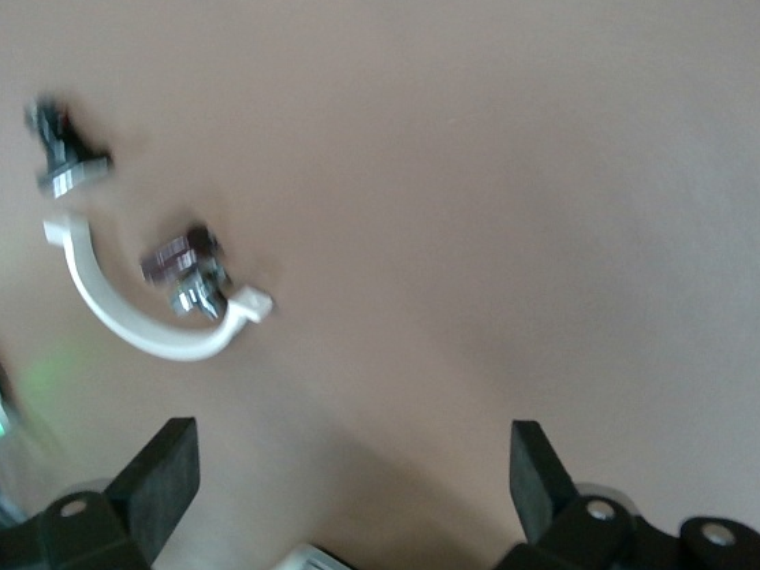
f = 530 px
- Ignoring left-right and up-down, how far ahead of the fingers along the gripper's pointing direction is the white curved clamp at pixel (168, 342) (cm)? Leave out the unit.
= 30.2
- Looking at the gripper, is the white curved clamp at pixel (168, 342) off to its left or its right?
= left
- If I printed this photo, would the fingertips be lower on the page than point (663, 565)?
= no
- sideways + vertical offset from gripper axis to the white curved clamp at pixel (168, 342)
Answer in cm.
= left 18.4 and down 4.7
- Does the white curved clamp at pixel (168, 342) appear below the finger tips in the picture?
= no
